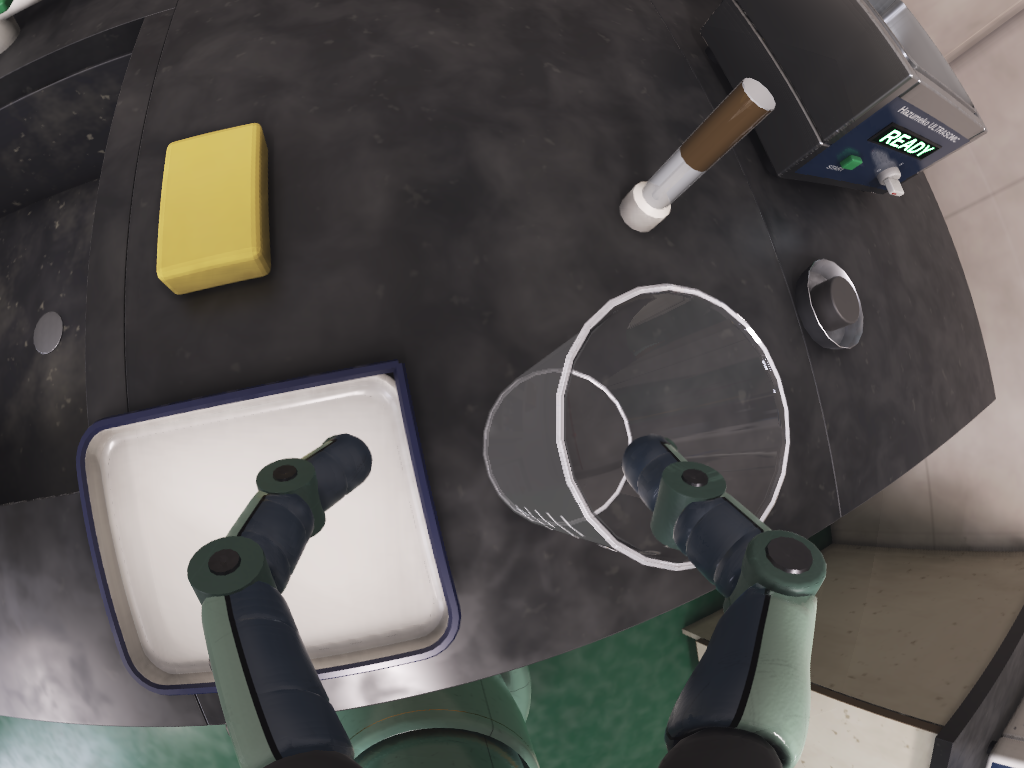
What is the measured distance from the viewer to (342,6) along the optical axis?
27.7 centimetres

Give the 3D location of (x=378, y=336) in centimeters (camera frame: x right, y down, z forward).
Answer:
(-7.0, -2.5, 24.3)

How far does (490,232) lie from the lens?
0.270m

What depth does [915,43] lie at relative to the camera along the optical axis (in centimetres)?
26.8

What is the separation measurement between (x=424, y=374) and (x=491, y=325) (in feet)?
0.150

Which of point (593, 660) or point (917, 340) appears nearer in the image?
point (917, 340)

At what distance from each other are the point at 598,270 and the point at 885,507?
1398mm

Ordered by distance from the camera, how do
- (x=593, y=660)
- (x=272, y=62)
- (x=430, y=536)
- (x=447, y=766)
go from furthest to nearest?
(x=593, y=660) → (x=447, y=766) → (x=272, y=62) → (x=430, y=536)

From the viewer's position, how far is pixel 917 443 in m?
0.350

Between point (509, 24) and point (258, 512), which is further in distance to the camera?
point (509, 24)

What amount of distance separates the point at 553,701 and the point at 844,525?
41.63 inches

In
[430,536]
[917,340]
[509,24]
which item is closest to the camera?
[430,536]

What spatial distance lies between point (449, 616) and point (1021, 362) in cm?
127.9

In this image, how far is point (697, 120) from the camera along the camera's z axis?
33.9 cm

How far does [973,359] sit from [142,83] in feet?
3.007

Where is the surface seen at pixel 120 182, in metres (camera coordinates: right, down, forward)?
(-0.250, -0.128, 0.215)

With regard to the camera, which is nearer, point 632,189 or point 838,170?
point 632,189

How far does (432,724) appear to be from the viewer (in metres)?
0.493

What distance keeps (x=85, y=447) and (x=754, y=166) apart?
506mm

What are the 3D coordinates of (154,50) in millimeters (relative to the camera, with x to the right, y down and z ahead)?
(-276, -257, 232)

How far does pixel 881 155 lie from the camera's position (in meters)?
0.299

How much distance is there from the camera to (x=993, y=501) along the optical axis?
737mm

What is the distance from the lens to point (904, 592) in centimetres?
80.3
